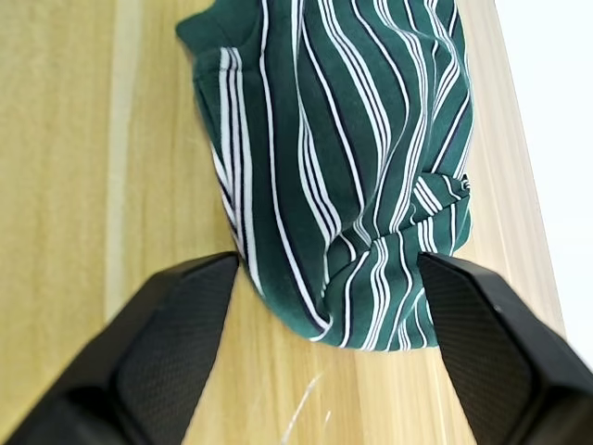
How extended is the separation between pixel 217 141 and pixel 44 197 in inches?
2.38

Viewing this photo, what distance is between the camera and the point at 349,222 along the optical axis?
0.134 metres

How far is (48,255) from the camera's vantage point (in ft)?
0.285

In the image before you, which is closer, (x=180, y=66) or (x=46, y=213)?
(x=46, y=213)

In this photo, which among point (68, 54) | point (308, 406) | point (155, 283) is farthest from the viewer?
point (308, 406)

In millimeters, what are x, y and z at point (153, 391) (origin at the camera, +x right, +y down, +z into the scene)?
(-32, 33, 61)

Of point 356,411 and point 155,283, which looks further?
point 356,411

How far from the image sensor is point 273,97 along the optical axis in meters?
0.123

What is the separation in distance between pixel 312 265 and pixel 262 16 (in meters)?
0.115

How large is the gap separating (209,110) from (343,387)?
0.153 meters

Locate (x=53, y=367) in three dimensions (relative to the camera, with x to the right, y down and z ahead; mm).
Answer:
(-75, 39, 84)

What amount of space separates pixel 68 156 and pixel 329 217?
9.8cm

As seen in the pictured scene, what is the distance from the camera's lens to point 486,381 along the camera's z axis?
0.062 m

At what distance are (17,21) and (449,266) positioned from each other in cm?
15.4

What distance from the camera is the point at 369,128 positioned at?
14.1 centimetres

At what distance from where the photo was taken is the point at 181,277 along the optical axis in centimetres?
6.8

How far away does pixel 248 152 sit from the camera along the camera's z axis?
11.8cm

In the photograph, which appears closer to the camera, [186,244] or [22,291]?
[22,291]

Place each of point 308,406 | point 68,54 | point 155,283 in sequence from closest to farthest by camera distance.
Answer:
1. point 155,283
2. point 68,54
3. point 308,406

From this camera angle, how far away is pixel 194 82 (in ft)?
0.386

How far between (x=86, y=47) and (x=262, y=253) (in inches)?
3.83

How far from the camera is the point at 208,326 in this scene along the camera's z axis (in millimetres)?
82

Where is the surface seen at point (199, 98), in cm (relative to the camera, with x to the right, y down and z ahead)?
(-4.2, -5.7, 11.6)
